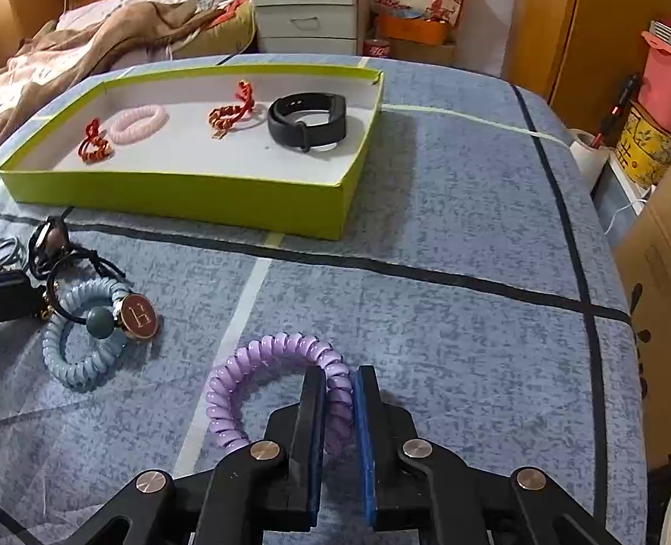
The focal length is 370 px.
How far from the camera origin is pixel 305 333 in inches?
5.66

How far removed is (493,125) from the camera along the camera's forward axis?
253 mm

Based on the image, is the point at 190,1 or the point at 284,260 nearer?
the point at 284,260

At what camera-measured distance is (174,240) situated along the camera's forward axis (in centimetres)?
17.8

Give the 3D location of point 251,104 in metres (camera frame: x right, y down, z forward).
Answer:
(-0.062, -0.126, 0.250)

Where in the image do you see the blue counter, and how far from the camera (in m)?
(459,256), 0.168 m

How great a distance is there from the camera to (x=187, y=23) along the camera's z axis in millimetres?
971

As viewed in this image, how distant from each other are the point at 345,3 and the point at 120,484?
4.517 feet

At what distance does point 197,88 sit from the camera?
0.909 ft

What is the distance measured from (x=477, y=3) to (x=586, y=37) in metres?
0.865

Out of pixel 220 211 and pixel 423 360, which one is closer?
pixel 423 360

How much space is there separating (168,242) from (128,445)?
4.07 inches

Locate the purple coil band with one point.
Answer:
[273,381]

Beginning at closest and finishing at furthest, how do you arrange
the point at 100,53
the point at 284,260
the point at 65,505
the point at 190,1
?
the point at 65,505, the point at 284,260, the point at 100,53, the point at 190,1

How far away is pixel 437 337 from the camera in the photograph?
0.464 ft

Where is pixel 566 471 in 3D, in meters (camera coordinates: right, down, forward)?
(0.086, 0.073, 0.102)

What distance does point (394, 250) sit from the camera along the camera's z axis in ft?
0.562

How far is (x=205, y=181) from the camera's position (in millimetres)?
161

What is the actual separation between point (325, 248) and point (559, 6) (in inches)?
40.04
